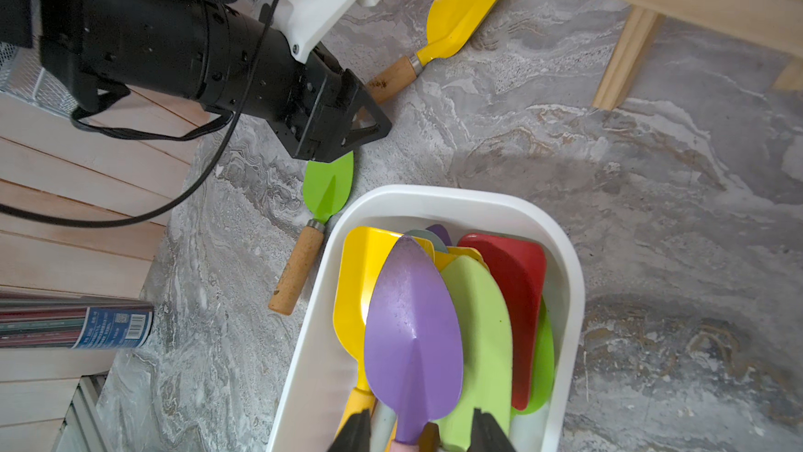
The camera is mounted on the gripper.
> fingers -> the yellow shovel seen at column 463, row 3: lateral, vertical, depth? No need to be exact.
Travel 3 cm to the right, 15 cm up and 27 cm forward.
> pointing line of jaws within 1 cm of the storage box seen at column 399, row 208
(yes/no)
No
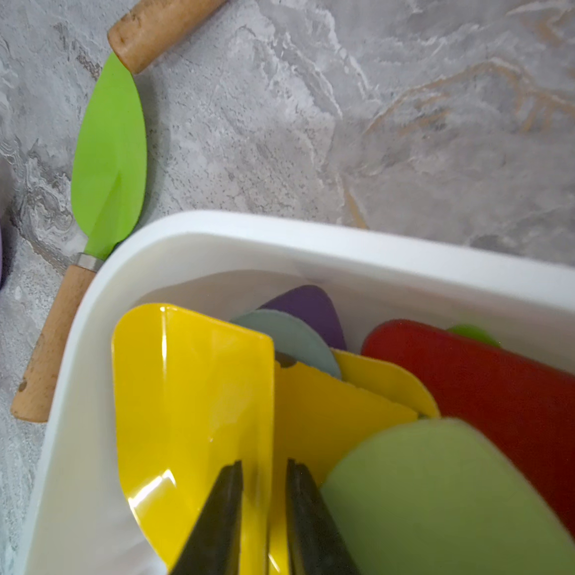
> fingers -> the light green blade seen at column 109, row 167: lateral, vertical, depth? No need to be exact.
Travel 10 cm to the left, 6 cm up and 15 cm forward.
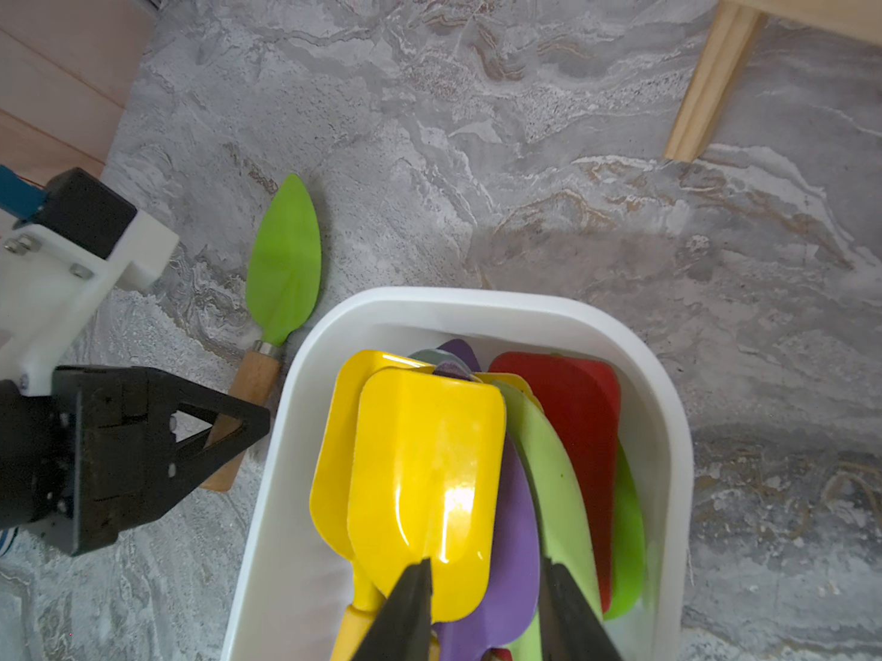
> fingers -> the purple shovel seen at column 497, row 621: lateral, vertical, depth? No need to be exact.
Travel 0 cm to the right, 5 cm down and 2 cm forward.
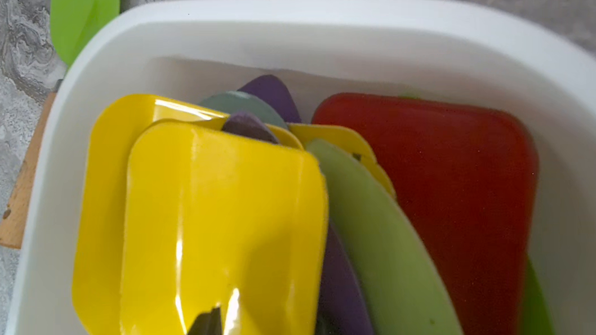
> fingers -> the light green blade seen at column 84, row 3: lateral, vertical, depth? No need to be exact.
Travel 11 cm to the left, 4 cm up and 17 cm forward.
